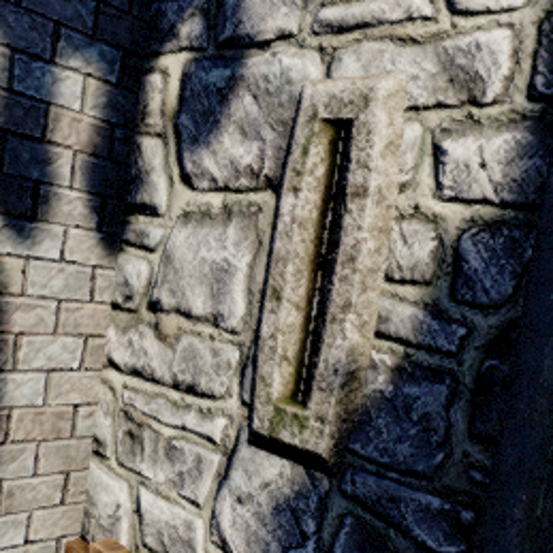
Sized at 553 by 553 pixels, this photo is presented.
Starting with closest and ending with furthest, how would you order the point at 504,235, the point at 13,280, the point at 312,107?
the point at 504,235, the point at 312,107, the point at 13,280

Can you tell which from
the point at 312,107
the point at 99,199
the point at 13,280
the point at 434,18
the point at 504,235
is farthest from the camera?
the point at 99,199

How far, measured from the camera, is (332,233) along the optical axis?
273 centimetres

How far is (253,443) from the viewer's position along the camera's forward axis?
2.92 meters

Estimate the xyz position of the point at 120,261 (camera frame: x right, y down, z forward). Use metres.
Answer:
(-0.82, -0.06, 3.72)

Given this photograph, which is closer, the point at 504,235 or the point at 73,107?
the point at 504,235

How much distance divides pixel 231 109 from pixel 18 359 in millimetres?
1583

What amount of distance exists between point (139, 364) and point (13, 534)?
108cm

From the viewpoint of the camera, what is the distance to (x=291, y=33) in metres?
3.03

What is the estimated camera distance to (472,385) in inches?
89.5

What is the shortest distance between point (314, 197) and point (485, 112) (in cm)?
75

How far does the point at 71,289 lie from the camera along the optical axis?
3.56 meters

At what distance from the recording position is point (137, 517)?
342 cm

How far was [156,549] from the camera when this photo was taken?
3300 mm

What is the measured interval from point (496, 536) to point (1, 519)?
253 cm

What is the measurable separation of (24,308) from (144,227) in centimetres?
71

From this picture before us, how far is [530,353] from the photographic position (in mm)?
1987

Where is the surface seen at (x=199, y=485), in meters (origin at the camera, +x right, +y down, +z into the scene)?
(-0.35, 0.99, 3.14)

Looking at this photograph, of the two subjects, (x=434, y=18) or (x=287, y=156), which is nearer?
(x=434, y=18)

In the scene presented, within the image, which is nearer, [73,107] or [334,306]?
[334,306]

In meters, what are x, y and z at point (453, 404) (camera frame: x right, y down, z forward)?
(0.62, 0.45, 2.31)

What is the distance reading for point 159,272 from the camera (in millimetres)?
3494

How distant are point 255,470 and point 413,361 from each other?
92 cm
